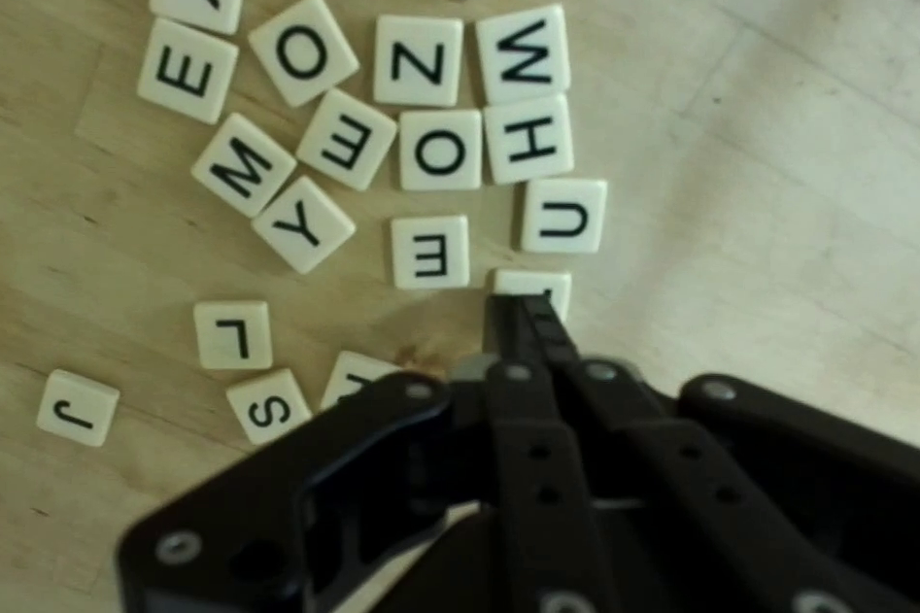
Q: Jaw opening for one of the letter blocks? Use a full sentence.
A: Measured across, one of the letter blocks comes to 1.9 cm.
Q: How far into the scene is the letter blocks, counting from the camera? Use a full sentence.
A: Judging by eye, the letter blocks are 16.5 cm from the camera.
